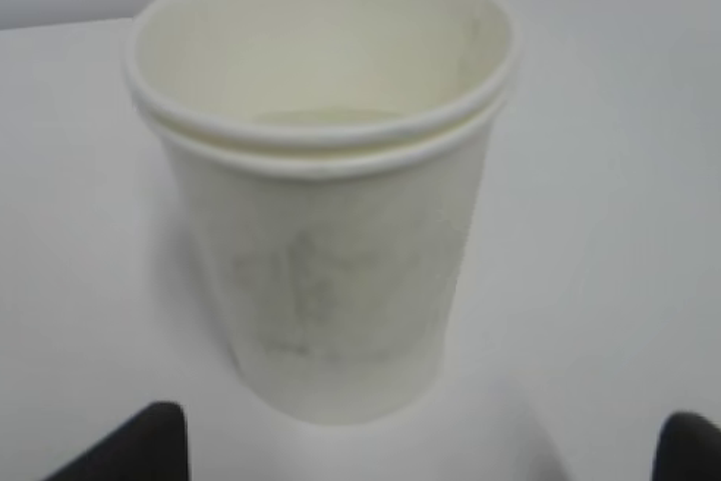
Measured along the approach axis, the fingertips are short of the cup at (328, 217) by 0.6 cm.
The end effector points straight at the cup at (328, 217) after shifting 1.6 cm left and 3.7 cm up.
